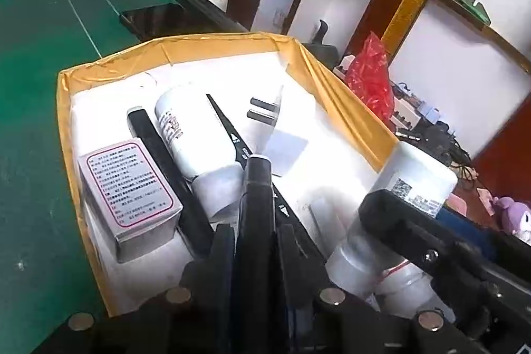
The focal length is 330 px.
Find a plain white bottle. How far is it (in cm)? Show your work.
Position in the image: (200, 145)
Edges: (176, 163), (228, 135)
Size in pixels = sqrt((228 - 176)^2 + (163 - 135)^2) = 59 px
Actual size ≈ 3.3 cm
Distance = focal length * actual size / size in pixels = 330 * 3.3 / 59 = 18.5 cm
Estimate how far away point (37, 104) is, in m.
0.206
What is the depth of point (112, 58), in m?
0.190
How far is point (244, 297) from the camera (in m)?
0.097
